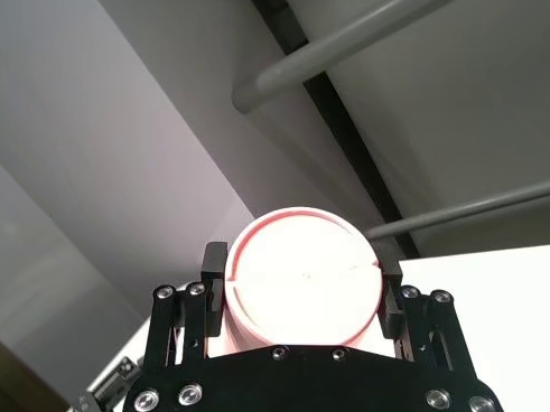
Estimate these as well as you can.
The picture puts the spot at pixel (264, 318) at a depth of 14.5 centimetres.
The spot at pixel (227, 36) appears at a camera distance of 79.8 centimetres.
The scene depth at the spot at pixel (428, 328) is 14.1 centimetres.
The depth of the spot at pixel (319, 76) is 95.6 centimetres.
In this photo, of the spot at pixel (353, 212) and the spot at pixel (37, 128), the one closer to the camera is the spot at pixel (37, 128).
The distance from the camera to the spot at pixel (66, 364) is 102.9 centimetres.
